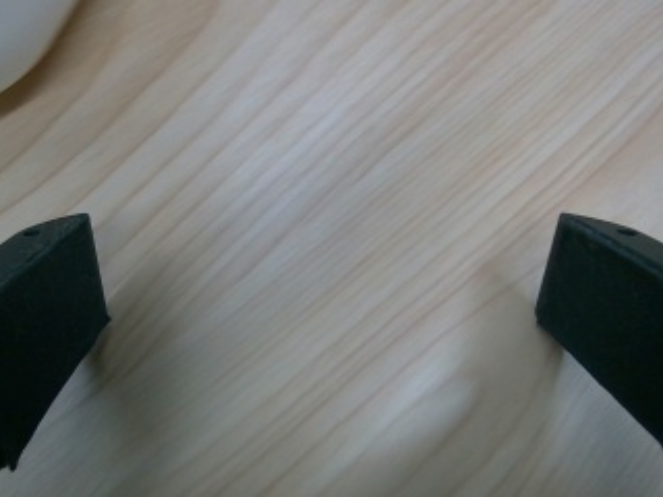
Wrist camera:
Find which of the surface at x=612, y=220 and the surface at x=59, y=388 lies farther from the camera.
The surface at x=612, y=220.
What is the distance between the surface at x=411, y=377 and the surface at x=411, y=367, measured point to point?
0.002m.
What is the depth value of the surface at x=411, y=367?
0.096m.
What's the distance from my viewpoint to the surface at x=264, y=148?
0.111m.
